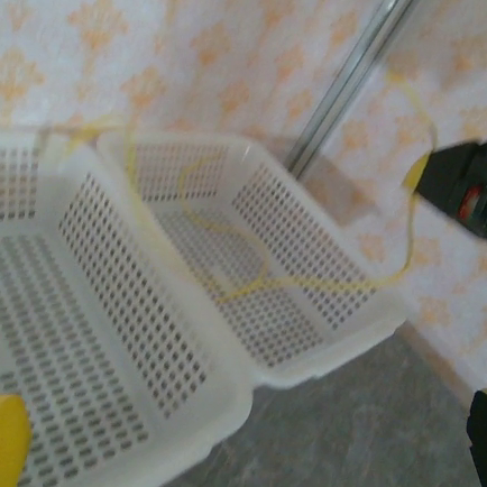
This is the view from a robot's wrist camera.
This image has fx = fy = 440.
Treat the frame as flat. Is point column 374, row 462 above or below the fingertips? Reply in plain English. Point column 374, row 462 appears below the fingertips in the frame.
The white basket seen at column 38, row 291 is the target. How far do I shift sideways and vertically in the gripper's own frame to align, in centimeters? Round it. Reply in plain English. In the gripper's frame, pointing the fingers straight at the white basket seen at column 38, row 291 calls for a shift of 21 centimetres to the left and 15 centimetres down.
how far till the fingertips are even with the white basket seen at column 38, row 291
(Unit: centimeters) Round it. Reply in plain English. The white basket seen at column 38, row 291 is 30 centimetres ahead.
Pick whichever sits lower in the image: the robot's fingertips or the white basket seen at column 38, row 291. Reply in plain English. In the image, the robot's fingertips appear lower than the white basket seen at column 38, row 291.
